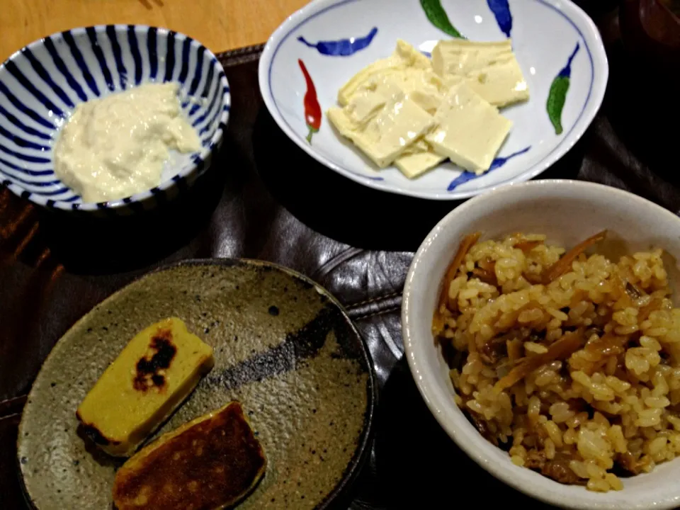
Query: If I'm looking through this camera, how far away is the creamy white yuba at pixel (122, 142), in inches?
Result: 12.8 in.
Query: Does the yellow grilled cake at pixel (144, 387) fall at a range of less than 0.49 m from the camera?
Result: Yep.
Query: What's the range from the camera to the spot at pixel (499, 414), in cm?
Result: 23.7 cm.
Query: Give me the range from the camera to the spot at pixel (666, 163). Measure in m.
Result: 0.326 m.
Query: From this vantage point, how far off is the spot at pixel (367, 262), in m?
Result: 0.308 m.
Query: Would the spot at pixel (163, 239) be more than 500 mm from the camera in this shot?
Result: Nope.
